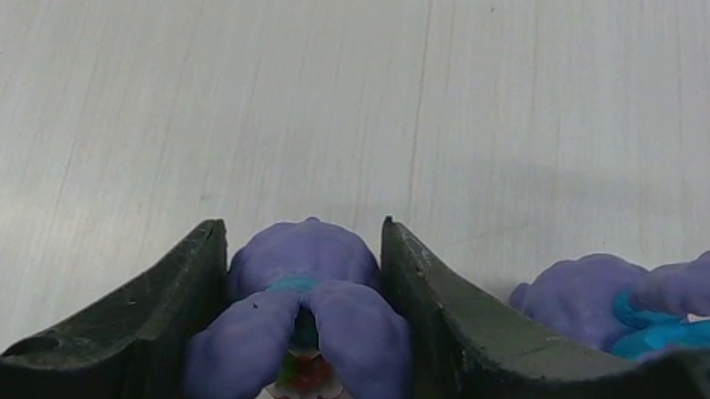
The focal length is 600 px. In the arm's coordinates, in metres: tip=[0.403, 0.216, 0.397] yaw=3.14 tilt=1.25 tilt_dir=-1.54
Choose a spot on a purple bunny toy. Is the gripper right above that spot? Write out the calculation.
Purple bunny toy: pixel (308, 331)
Spot straight below the gripper: (316, 257)
Error right in the image: about 0.006 m
Error up in the image: about -0.028 m
Image right, in the arm's axes = (cos(yaw), sin(yaw)) = (cos(3.14), sin(3.14)) = (-1.000, 0.002)
Image up, in the arm's axes = (-sin(yaw), cos(yaw)) = (-0.002, -1.000)
Move = error right * image right + error up * image up = 0.006 * (-1.000, 0.002) + (-0.028) * (-0.002, -1.000) = (-0.006, 0.028) m
Goal = tip + move = (0.403, 0.216) + (-0.006, 0.028) = (0.397, 0.244) m
Distance to move = sqrt((-0.006)^2 + 0.028^2) = 0.029 m
Lined up (within 0.02 m)? 0.029 >= 0.02, so no
